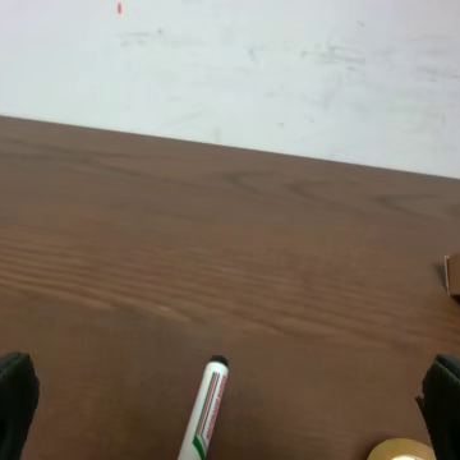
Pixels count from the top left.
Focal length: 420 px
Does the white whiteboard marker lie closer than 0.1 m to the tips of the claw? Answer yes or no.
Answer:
No
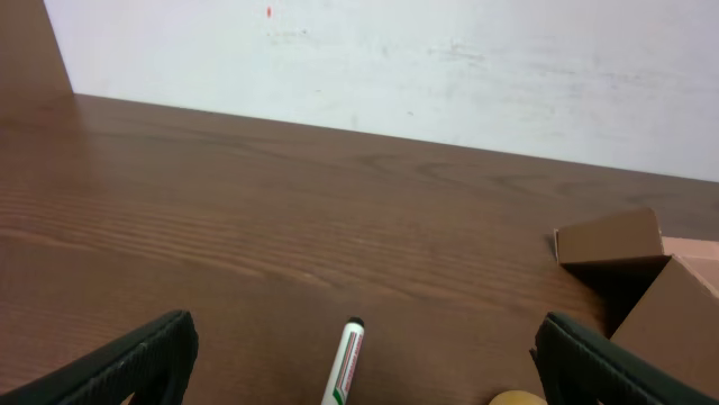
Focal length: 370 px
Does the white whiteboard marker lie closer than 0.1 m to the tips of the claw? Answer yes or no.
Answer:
No
